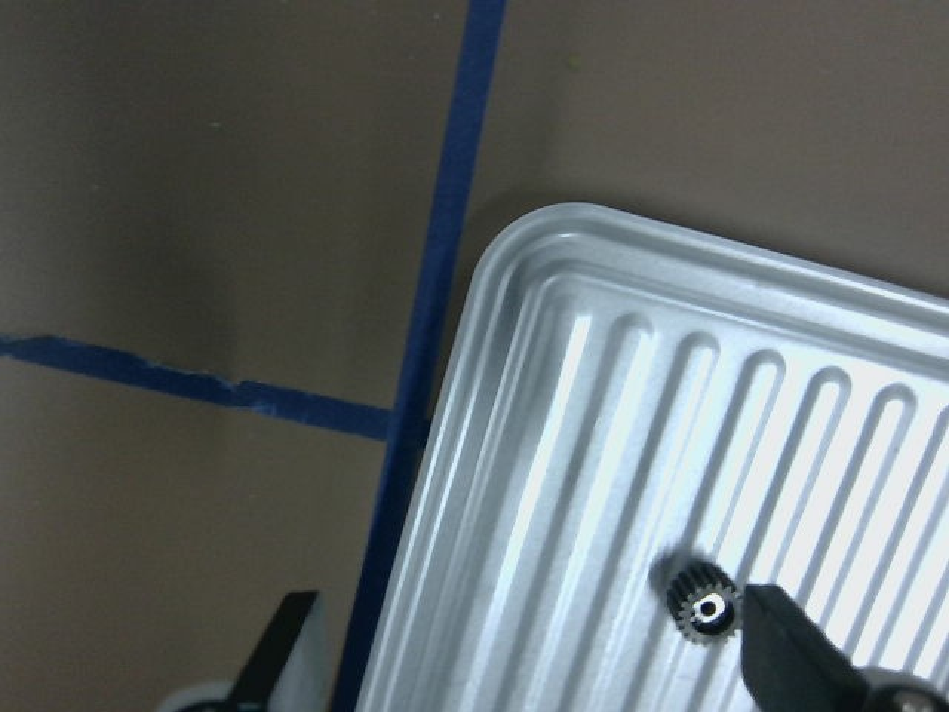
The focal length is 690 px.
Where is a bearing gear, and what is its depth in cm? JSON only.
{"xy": [703, 600], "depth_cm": 20.4}
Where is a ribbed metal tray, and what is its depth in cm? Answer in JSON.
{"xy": [668, 392], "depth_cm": 20.3}
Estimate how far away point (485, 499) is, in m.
0.21
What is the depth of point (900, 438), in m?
0.20
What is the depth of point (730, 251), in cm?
19.1
